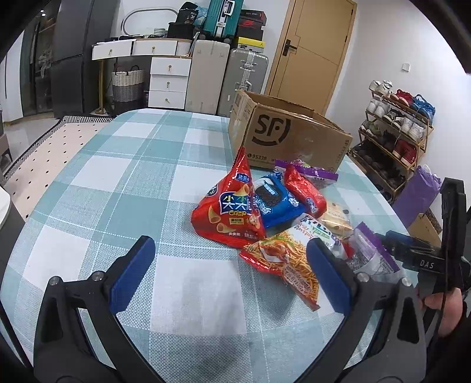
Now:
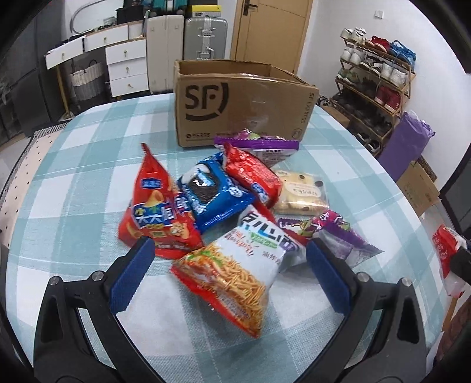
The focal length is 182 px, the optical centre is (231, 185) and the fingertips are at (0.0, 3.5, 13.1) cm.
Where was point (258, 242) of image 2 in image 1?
[317, 233]
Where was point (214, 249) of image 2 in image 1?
[287, 235]
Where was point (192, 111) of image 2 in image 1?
[258, 135]
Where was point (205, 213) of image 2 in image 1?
[269, 214]
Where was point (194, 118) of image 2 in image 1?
[258, 141]
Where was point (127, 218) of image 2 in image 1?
[208, 203]
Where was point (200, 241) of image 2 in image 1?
[264, 235]
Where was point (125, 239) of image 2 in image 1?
[197, 223]
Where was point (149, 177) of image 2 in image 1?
[243, 173]
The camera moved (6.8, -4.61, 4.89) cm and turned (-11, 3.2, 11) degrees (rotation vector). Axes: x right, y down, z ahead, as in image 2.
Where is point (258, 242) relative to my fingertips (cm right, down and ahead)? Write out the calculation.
Match in image 1: (317, 233)
Lens distortion: large, but it mostly cancels out here
Corrected for the turn = (317, 233) rotated by (11, -3.2, -11) degrees = (307, 181)
Disparity in y = 181 - 242 = -61 px
Pixels from centre = 181 - 185 = -4 px
Depth = (focal length × move down - pixels from centre × move ahead) / disparity = (182 × (-4.61) - (-4) × 4.89) / (-61) = (-839.02 - (-19.56)) / (-61) = -819.46 / (-61) = 13.4 cm
Right of the camera ≈ 2.0 cm
Down from the camera ≈ 4.4 cm
From the fingertips = (right, down, depth) - fingertips = (2.0, 4.4, 13.4) - (0.0, 3.5, 13.1) = (2.0, 0.9, 0.3) cm
Between the fingers? maybe
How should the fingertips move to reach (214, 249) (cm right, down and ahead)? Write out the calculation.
Match in image 1: (287, 235)
Lens distortion: too large to triangulate
Estimated depth ≈ 14.0 cm
Right of the camera ≈ -1.4 cm
Down from the camera ≈ 5.2 cm
From the fingertips = (right, down, depth) - fingertips = (-1.4, 5.2, 14.0) - (0.0, 3.5, 13.1) = (-1.4, 1.7, 0.9) cm
Between the fingers? no
